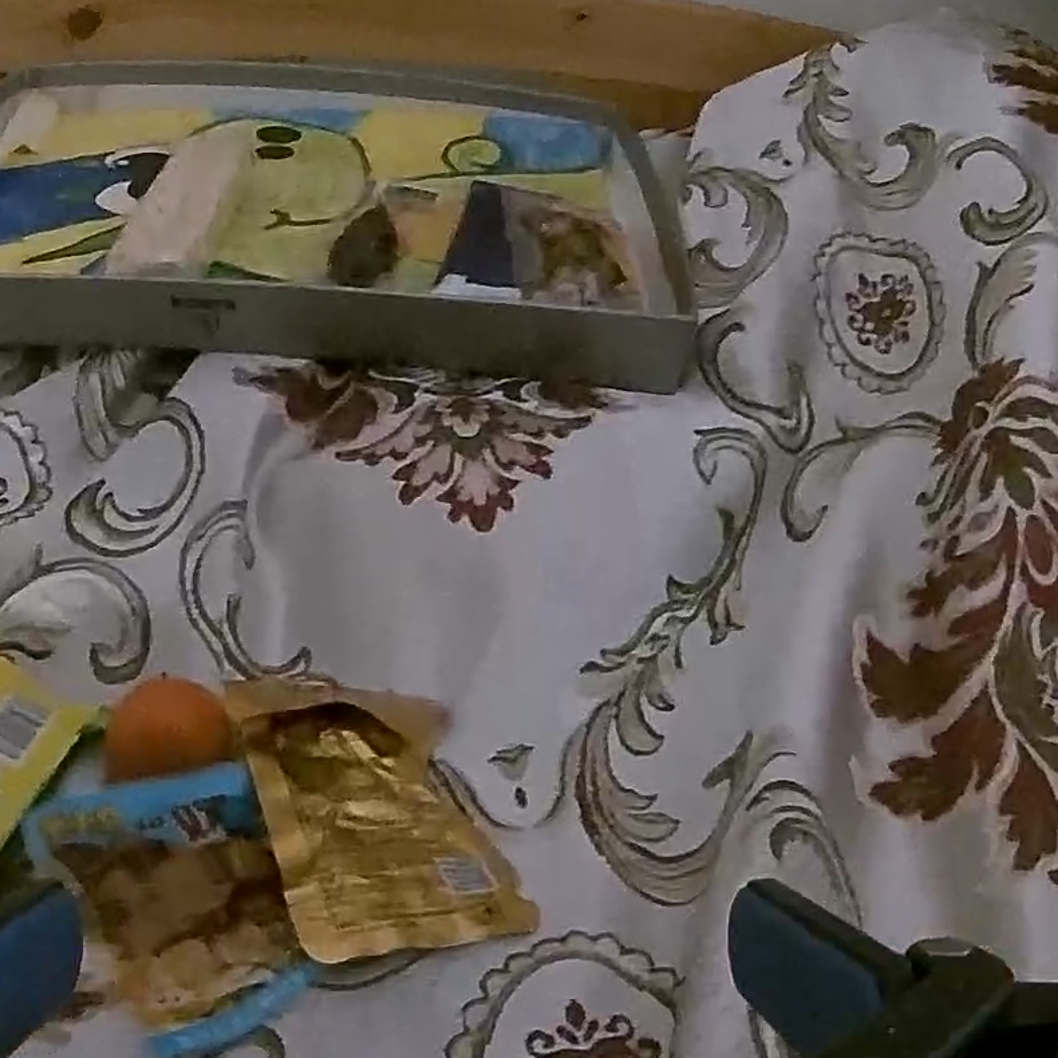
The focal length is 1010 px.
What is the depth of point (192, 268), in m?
0.367
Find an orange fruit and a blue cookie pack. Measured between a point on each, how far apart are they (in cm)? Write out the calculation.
Orange fruit: at (165, 726), depth ≈ 27.9 cm
Blue cookie pack: at (180, 904), depth ≈ 24.3 cm
Difference in the image plane ≈ 4.4 cm
Depth difference = 27.9 − 24.3 = 3.6 cm
Total distance = √(difference in the image plane² + depth difference²) = √(4.4² + 3.6²) = 5.7 cm
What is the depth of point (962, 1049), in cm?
6.8
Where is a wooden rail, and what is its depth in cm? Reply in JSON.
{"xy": [259, 12], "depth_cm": 48.1}
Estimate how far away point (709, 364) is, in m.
0.362
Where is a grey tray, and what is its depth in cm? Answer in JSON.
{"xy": [259, 327], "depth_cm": 35.7}
